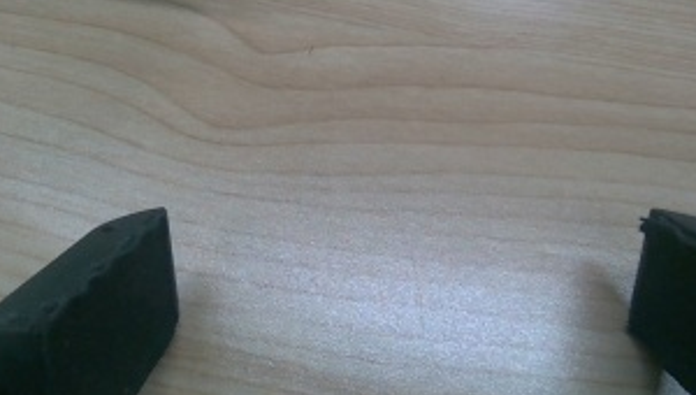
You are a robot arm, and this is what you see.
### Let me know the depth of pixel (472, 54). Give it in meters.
The camera is 0.133 m from pixel (472, 54).

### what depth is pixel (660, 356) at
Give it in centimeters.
Approximately 9.3 cm.

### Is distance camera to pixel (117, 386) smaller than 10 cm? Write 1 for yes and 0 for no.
1

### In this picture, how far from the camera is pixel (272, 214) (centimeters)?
It's about 11.2 cm away.

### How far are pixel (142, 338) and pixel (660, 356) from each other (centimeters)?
My estimate is 9.2 cm.

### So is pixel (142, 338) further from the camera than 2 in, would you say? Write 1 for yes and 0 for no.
1

